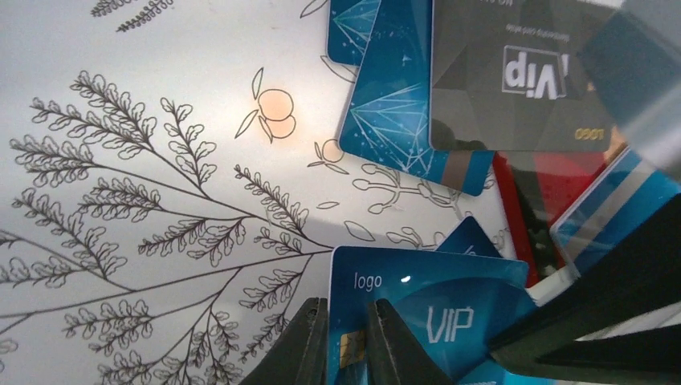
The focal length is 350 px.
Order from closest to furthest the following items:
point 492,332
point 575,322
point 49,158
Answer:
point 49,158
point 575,322
point 492,332

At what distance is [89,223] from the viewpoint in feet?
0.271

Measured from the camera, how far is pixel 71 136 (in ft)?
0.262

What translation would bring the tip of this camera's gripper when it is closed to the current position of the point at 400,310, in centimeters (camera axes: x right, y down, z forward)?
(1.6, 0.3, 1.3)

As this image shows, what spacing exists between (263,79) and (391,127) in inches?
1.56

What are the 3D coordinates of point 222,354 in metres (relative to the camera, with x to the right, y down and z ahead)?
(-0.033, 0.046, 0.097)

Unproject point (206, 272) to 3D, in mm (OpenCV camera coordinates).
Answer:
(-36, 22, 93)

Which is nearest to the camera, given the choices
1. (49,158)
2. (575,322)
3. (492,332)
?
(49,158)

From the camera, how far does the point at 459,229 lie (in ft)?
0.387

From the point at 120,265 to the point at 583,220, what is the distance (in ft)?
0.518

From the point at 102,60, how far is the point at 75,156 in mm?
23

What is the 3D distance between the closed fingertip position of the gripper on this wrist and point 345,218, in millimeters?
28

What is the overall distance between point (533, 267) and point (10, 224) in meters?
0.158

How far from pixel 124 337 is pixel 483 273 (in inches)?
4.32

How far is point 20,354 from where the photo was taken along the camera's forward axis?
81mm

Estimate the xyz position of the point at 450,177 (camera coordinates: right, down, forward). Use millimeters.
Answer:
(36, -5, 113)

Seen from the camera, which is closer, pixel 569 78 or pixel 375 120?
pixel 375 120

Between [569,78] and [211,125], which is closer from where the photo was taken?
[211,125]

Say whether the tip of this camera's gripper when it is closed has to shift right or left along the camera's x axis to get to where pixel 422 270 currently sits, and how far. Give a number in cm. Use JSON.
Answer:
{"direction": "right", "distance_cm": 2.3}

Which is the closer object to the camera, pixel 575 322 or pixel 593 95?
pixel 575 322

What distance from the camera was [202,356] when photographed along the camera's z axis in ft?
0.311

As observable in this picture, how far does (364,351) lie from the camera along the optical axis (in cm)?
10.2

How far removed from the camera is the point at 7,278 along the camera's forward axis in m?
0.079

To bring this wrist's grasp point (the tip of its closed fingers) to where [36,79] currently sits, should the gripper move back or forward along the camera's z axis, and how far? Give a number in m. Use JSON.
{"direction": "back", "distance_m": 0.018}

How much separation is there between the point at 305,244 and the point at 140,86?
59 mm

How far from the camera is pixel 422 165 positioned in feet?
0.360

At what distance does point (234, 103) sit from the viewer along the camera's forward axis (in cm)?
9.1
